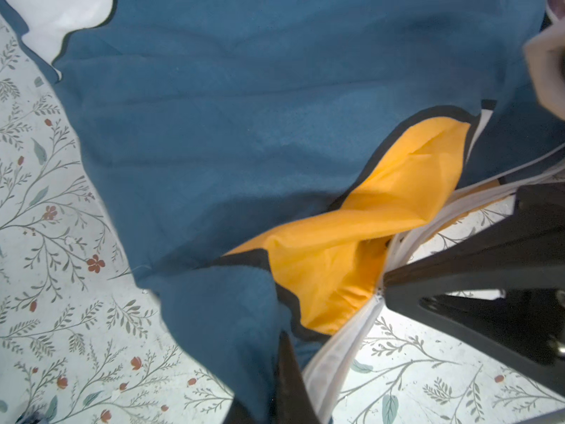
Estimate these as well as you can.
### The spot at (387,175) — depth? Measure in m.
about 0.159 metres

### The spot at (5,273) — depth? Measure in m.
about 0.261 metres

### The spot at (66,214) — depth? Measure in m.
about 0.260 metres

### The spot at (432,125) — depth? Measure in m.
about 0.158 metres

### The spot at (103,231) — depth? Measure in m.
about 0.255 metres

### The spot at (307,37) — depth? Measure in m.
about 0.206 metres

